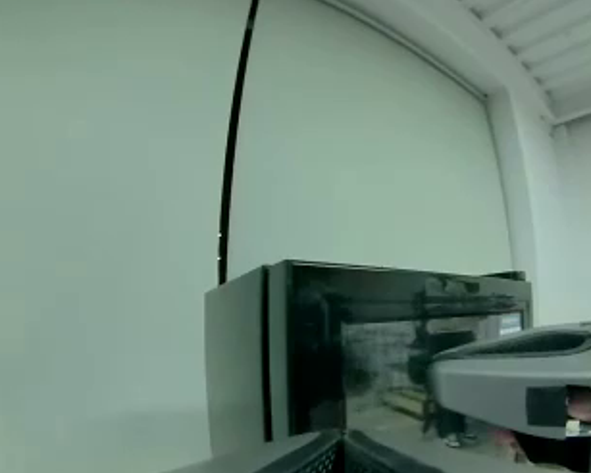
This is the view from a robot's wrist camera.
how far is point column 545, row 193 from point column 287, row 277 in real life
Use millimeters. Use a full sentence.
In the real scene, point column 287, row 277 and point column 545, row 193 are separated by 2364 millimeters, point to point.
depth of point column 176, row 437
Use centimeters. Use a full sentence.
Relative to the camera, point column 176, row 437 sits at a depth of 66.2 centimeters.
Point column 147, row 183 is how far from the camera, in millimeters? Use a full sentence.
The camera is separated from point column 147, row 183 by 816 millimeters.
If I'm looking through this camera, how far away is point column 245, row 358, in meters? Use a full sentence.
The distance from the camera to point column 245, row 358 is 0.222 meters.
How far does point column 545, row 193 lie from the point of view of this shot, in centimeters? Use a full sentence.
Relative to the camera, point column 545, row 193 sits at a depth of 167.4 centimeters.
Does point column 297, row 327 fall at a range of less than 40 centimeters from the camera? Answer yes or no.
Yes.
